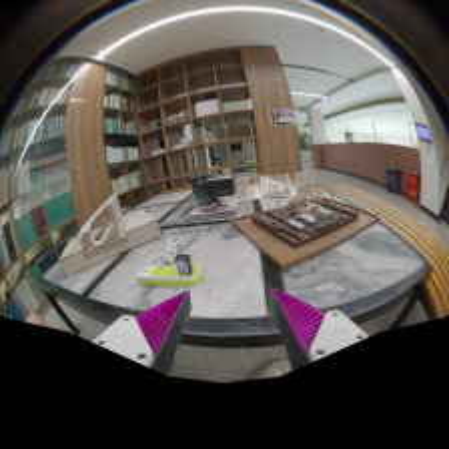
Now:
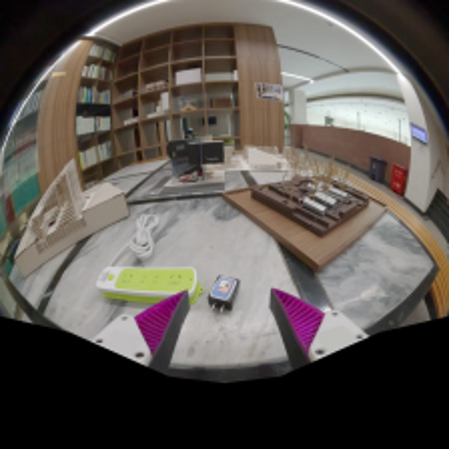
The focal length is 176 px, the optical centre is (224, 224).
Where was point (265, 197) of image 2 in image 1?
[260, 221]
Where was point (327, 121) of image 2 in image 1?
[347, 137]
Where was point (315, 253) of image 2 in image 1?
[284, 258]
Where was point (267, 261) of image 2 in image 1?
[249, 264]
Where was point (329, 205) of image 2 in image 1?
[309, 223]
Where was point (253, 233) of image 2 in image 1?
[245, 247]
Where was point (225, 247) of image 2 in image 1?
[224, 256]
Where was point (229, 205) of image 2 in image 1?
[234, 228]
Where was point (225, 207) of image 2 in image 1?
[231, 230]
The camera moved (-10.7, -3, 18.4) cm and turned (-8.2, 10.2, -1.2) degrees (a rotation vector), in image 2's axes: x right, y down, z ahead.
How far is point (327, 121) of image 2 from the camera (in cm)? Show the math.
Same point in image 1: (347, 137)
Lens distortion: too large to triangulate
Depth ≈ 503.6 cm
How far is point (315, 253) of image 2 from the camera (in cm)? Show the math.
Same point in image 1: (284, 258)
Lens distortion: too large to triangulate
Depth ≈ 33.5 cm
